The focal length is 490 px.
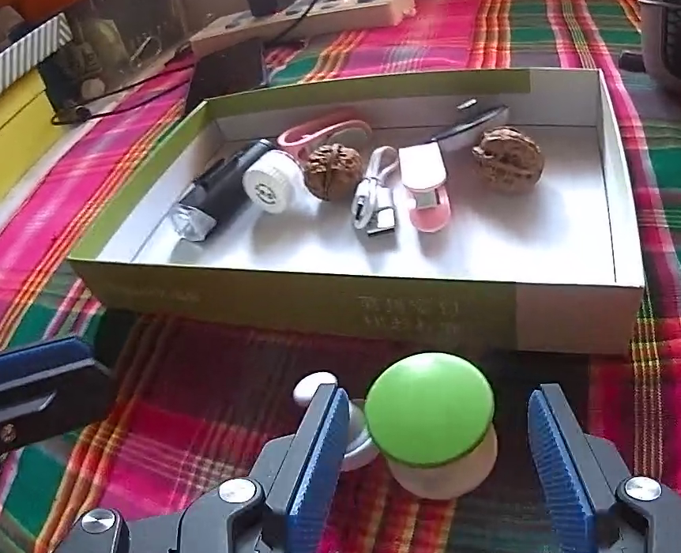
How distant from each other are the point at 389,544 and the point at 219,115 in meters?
0.270

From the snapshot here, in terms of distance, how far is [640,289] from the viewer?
11.5cm

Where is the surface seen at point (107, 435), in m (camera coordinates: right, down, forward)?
(-0.101, 0.065, 0.180)

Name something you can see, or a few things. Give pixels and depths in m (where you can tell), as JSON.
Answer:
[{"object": "shallow box", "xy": [358, 297], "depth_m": 0.155}, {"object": "cable", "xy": [375, 202]}]

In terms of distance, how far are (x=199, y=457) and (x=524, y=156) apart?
0.174 meters

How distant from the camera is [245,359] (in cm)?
18.6

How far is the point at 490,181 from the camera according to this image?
20.0 centimetres

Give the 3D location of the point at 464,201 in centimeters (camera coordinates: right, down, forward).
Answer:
(5.5, -3.3, 20.9)

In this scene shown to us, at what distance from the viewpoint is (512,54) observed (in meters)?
0.313

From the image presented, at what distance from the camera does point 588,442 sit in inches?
3.31

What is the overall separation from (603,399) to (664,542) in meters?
0.083

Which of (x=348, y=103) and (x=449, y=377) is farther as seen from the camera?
(x=348, y=103)

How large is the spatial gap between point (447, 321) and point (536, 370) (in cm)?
3.4

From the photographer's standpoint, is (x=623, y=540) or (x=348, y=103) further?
(x=348, y=103)

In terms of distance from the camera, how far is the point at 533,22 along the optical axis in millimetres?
355

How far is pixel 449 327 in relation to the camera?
15.2 centimetres

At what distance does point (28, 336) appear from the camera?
0.245 metres

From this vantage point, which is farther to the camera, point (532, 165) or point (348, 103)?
point (348, 103)
